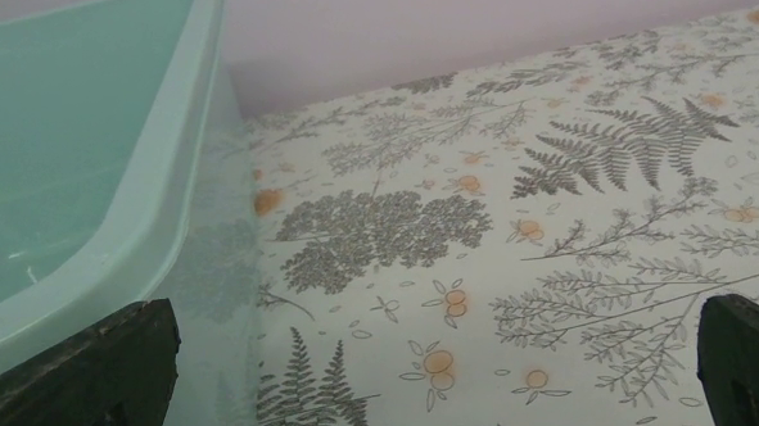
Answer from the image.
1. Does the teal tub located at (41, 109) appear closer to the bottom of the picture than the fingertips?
no
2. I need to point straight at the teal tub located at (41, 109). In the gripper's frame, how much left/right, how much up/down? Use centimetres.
23 left, 5 down
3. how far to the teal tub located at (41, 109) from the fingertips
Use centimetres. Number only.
33
